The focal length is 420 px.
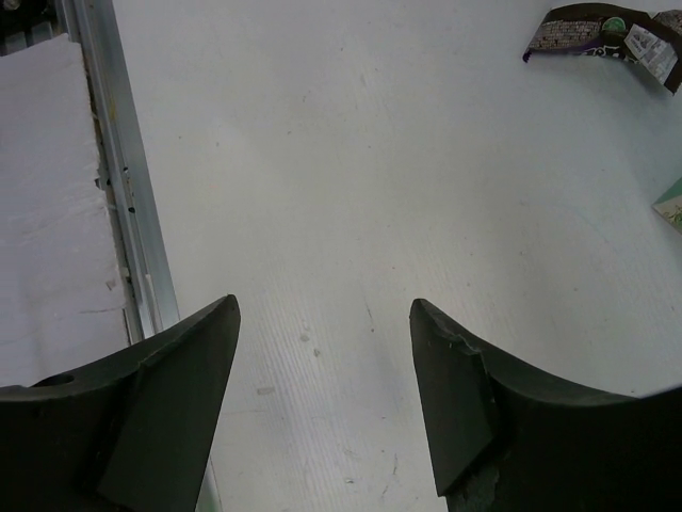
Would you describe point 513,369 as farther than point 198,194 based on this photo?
No

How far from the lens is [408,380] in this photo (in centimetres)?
32.2

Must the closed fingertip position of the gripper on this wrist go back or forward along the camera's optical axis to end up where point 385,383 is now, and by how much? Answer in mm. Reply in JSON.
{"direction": "forward", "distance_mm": 175}

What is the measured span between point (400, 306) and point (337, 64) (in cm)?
22.1

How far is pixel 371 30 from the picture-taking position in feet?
1.22

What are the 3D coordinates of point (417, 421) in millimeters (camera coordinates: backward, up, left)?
(-317, -121, -58)

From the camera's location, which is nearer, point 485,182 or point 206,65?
point 485,182

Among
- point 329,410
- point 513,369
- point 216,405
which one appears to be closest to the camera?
point 513,369

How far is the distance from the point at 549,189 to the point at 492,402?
30.0cm

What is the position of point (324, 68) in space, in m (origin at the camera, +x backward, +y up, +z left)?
(-0.371, 0.173, 0.015)

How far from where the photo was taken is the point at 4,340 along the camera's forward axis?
37.1 centimetres

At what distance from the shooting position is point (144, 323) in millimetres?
359

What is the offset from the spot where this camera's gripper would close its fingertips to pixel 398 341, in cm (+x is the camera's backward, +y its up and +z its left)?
(-17.8, -4.6, -5.1)

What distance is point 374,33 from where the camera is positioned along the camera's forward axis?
0.37 metres

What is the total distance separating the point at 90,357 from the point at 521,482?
383mm

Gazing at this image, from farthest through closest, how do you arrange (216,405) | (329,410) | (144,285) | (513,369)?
(144,285), (329,410), (216,405), (513,369)

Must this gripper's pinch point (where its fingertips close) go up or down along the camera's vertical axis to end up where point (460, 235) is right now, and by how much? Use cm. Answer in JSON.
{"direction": "up", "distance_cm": 3.8}

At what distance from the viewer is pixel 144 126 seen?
1.270ft

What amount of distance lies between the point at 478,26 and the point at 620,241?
21.5cm

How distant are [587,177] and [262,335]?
0.949 feet

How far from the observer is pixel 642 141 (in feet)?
1.07

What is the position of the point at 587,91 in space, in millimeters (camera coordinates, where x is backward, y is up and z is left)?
(-337, 140, -201)

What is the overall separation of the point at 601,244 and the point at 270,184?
0.889 feet

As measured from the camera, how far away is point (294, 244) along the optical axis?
350 mm

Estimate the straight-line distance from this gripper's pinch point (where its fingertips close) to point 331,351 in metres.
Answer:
0.19

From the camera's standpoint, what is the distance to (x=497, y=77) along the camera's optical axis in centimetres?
34.9

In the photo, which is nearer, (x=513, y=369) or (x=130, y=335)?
(x=513, y=369)
